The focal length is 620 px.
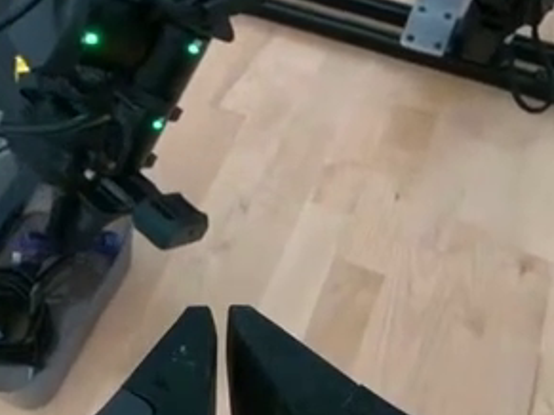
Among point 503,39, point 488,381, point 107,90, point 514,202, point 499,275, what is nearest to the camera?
point 107,90

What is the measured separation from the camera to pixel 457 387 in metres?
0.547

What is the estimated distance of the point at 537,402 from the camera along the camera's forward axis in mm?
549

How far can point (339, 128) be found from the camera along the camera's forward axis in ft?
2.263

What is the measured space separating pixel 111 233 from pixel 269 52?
32.6 cm

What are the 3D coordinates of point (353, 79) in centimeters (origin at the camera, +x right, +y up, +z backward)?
(8.3, 14.6, -73.3)

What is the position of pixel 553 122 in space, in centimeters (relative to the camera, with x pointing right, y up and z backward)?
(29.1, 9.0, -72.7)

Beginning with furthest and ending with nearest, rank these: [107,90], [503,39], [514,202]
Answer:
1. [503,39]
2. [514,202]
3. [107,90]

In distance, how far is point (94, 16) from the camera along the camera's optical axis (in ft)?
1.090

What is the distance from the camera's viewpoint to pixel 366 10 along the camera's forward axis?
2.559 ft

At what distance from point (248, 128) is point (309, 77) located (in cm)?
10.5

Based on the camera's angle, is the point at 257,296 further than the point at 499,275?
No

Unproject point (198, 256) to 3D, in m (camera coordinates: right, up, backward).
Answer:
(-0.075, -0.046, -0.583)

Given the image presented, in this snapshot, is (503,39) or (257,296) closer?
(257,296)

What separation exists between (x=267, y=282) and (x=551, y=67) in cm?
40.4

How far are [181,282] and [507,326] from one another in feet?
0.955

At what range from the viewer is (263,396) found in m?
0.075

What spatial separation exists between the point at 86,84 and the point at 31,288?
217mm

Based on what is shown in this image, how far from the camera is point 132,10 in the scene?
34.4 centimetres

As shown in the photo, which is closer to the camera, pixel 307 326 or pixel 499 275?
pixel 307 326

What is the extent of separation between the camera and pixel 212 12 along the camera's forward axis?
1.188 feet

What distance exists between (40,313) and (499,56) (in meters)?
0.566

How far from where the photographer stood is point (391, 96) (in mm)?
724
